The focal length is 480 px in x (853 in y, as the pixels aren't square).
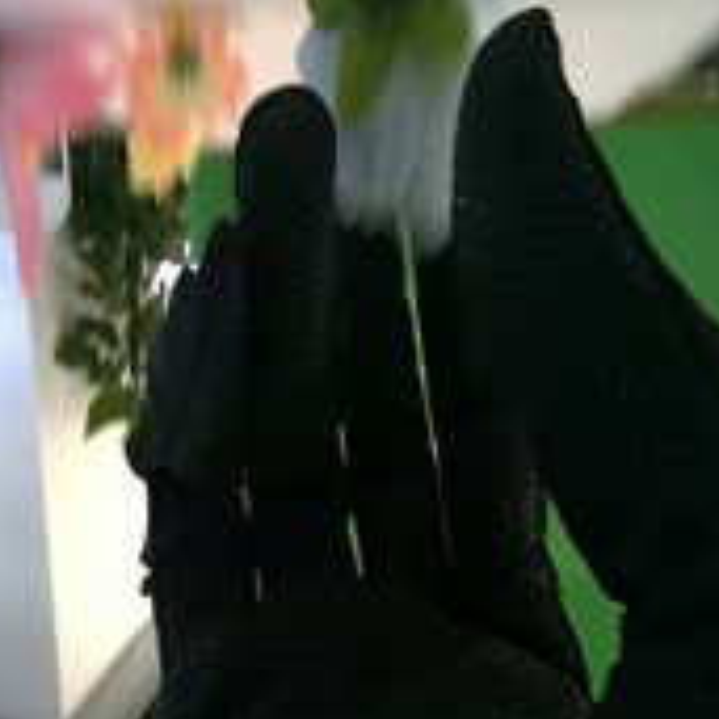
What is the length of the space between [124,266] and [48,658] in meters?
1.381

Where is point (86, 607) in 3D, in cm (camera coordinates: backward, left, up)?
(-299.0, 173.1, -88.4)

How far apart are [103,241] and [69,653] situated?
1454mm

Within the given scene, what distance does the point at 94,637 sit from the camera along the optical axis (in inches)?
120.90

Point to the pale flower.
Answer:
(397, 23)

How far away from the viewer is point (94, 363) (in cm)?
277.2

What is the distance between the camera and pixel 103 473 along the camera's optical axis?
9.901 feet

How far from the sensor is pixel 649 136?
110.0 cm

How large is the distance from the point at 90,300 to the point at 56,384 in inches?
12.62

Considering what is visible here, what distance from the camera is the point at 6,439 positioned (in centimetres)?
264.6

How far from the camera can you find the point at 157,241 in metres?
2.857

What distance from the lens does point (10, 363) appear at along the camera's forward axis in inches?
102.21

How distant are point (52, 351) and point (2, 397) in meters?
0.318

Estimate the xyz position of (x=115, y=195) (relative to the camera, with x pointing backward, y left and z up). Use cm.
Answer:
(-265.7, 136.7, 51.7)

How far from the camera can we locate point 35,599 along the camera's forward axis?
2.755 m
